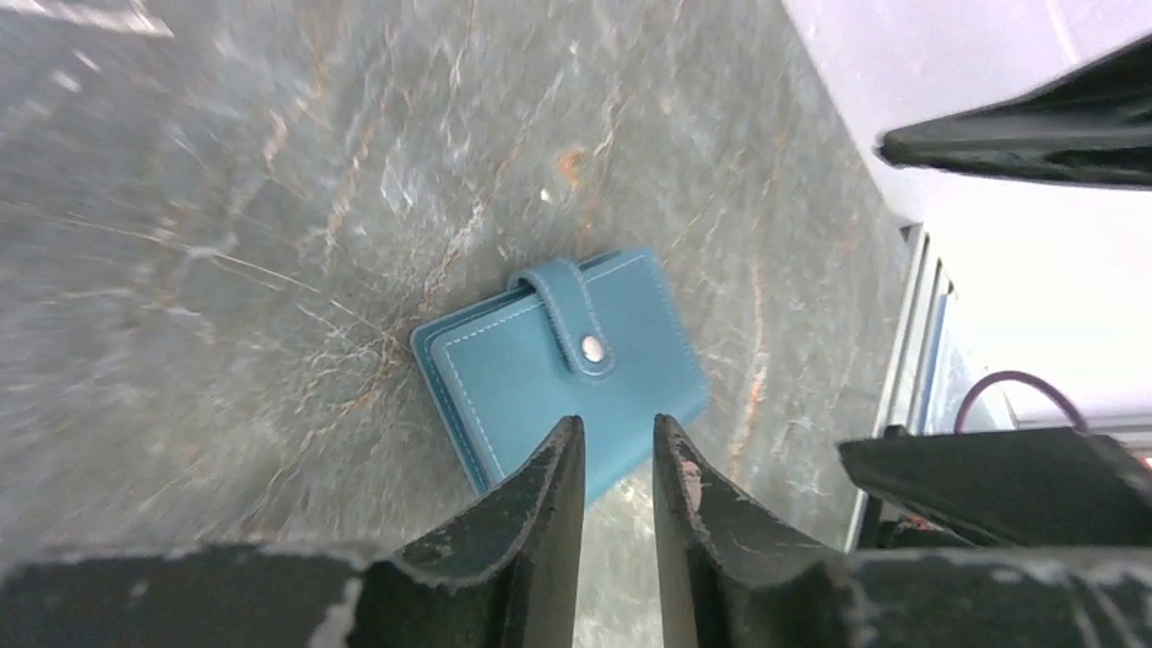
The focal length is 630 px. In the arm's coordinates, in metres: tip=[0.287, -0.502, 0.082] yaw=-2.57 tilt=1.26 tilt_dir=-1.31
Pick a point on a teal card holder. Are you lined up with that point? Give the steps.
Teal card holder: pixel (570, 347)
Where the gripper would land, going straight down: (485, 447)
Offset right in the picture: about 0.027 m
Offset up in the picture: about 0.034 m
Picture right, in the arm's axes = (cos(yaw), sin(yaw)) = (cos(-2.57), sin(-2.57)) = (-0.841, -0.541)
Picture up, in the arm's axes = (-sin(yaw), cos(yaw)) = (0.541, -0.841)
Move = offset right * picture right + offset up * picture up = 0.027 * (-0.841, -0.541) + 0.034 * (0.541, -0.841) = (-0.004, -0.043) m
Goal = tip + move = (0.287, -0.502) + (-0.004, -0.043) = (0.283, -0.545) m
Length of the move = sqrt((-0.004)^2 + (-0.043)^2) = 0.043 m
Lined up (within 0.02 m)? 0.043 >= 0.02, so no
